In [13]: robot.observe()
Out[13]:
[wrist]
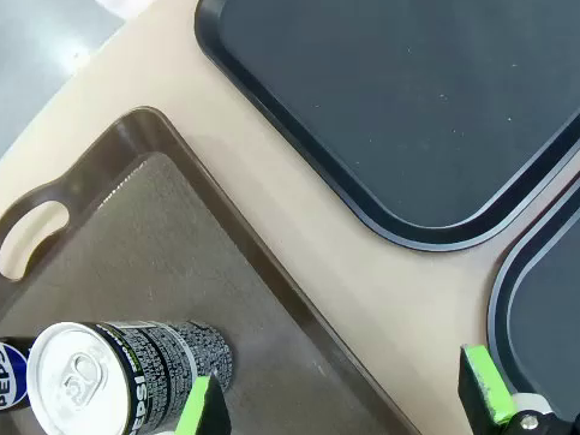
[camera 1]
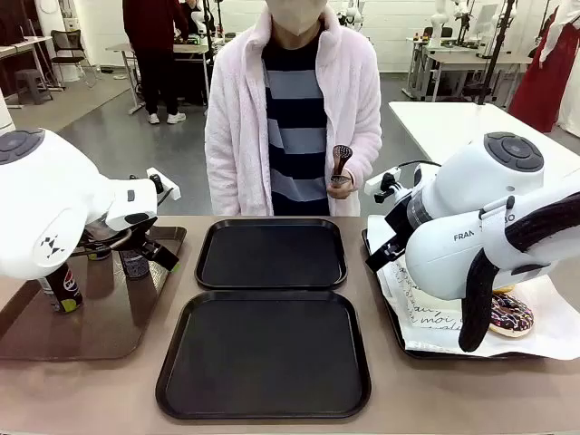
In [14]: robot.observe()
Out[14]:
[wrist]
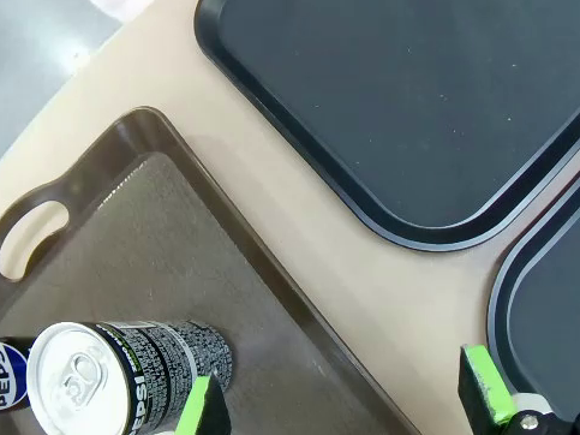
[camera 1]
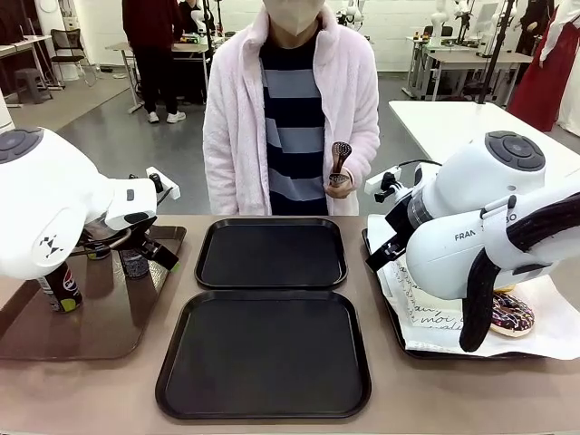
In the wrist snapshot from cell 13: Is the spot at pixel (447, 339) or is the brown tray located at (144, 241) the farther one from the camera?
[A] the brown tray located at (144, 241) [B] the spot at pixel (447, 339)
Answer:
[A] the brown tray located at (144, 241)
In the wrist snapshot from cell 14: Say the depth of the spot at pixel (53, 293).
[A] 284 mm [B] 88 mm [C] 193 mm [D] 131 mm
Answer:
[A] 284 mm
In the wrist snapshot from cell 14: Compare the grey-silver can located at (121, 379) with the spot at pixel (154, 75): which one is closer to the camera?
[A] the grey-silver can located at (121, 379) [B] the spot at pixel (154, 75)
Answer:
[A] the grey-silver can located at (121, 379)
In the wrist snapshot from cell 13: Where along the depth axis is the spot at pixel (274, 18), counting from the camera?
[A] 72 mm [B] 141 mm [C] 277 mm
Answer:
[C] 277 mm
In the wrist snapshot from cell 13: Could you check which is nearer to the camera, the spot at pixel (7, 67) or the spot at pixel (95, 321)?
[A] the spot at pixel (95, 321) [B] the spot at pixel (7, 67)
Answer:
[A] the spot at pixel (95, 321)
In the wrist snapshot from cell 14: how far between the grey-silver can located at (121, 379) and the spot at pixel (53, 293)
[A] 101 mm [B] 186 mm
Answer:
[B] 186 mm
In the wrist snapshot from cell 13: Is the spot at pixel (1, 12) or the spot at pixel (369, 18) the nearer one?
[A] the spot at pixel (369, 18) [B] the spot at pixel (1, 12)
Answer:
[A] the spot at pixel (369, 18)
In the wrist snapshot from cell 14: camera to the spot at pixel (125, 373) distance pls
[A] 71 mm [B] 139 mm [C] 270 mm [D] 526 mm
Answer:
[B] 139 mm
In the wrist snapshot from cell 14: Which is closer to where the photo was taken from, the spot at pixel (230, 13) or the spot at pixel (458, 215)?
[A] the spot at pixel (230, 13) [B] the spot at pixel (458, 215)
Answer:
[B] the spot at pixel (458, 215)
